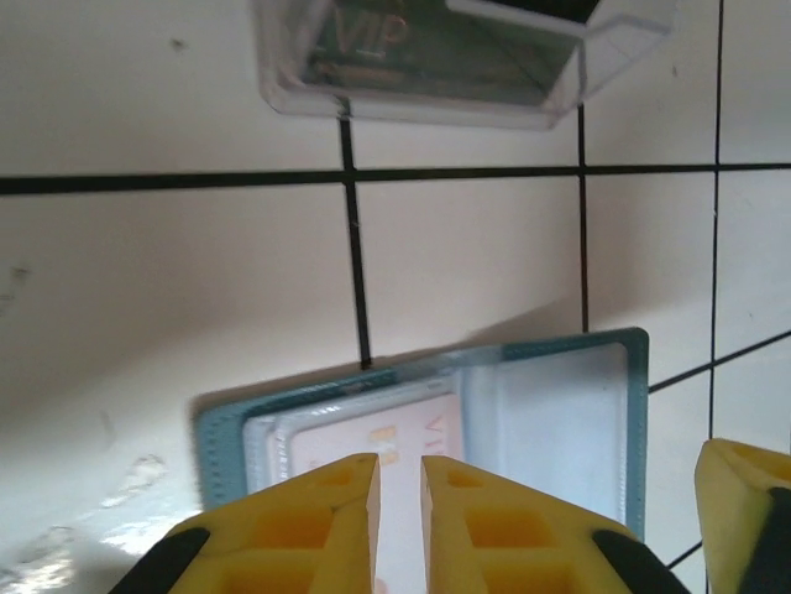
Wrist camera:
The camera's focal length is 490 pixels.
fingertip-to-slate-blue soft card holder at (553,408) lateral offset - right 0.055 meters
